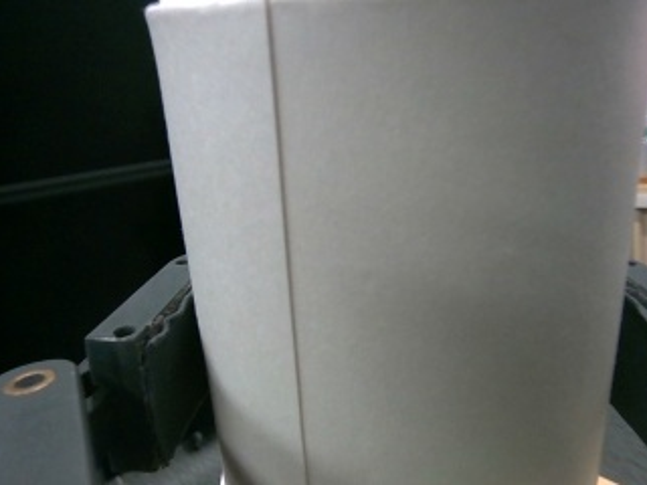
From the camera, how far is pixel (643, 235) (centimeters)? 129.0cm
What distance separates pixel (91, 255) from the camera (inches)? 45.3in
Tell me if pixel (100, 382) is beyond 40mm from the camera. yep
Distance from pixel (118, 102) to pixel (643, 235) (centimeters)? 155.2cm
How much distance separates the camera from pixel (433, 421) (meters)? 0.059m
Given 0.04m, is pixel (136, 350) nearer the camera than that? nope
